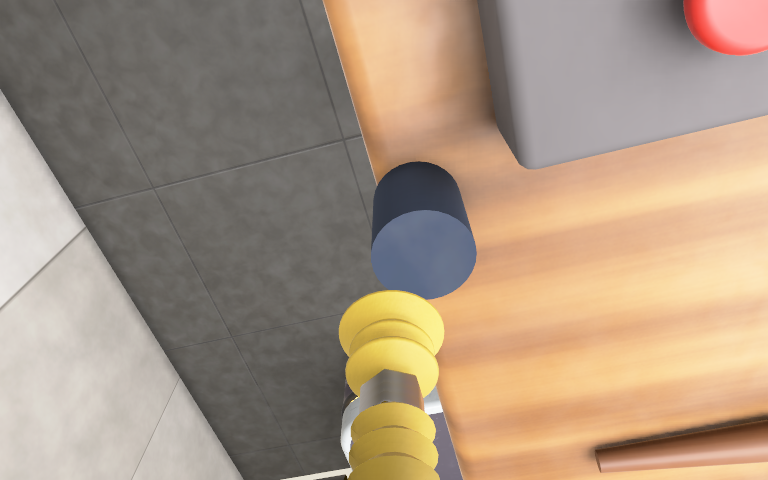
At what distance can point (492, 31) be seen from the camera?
0.18 m

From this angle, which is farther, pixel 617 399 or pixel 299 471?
pixel 299 471

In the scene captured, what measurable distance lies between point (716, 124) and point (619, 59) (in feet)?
0.15

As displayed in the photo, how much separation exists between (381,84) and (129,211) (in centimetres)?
114.6

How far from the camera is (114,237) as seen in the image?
4.066ft

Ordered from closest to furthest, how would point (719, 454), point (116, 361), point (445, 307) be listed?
point (445, 307)
point (719, 454)
point (116, 361)

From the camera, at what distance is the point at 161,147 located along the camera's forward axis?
3.696ft

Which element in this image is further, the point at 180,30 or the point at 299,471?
the point at 299,471

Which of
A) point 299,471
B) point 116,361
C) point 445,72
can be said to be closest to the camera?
point 445,72

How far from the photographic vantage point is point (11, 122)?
1.07m

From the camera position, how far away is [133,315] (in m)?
1.32

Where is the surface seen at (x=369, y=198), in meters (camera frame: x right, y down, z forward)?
(-0.033, -0.095, 1.186)

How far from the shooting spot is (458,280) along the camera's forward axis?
0.21 metres

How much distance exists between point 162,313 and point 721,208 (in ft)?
4.41

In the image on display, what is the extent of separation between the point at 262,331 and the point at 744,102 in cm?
131.9

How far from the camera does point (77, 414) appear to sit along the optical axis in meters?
1.07

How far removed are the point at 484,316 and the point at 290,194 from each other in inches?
37.33

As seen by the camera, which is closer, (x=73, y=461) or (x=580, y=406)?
(x=580, y=406)

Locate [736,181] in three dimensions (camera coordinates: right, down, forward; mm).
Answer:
(166, -27, 244)

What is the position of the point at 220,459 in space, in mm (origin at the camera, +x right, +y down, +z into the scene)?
(-498, 668, 1580)

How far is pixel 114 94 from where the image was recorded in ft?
3.51

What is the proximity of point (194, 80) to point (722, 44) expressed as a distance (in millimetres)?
1065

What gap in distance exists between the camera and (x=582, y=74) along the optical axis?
17.1cm
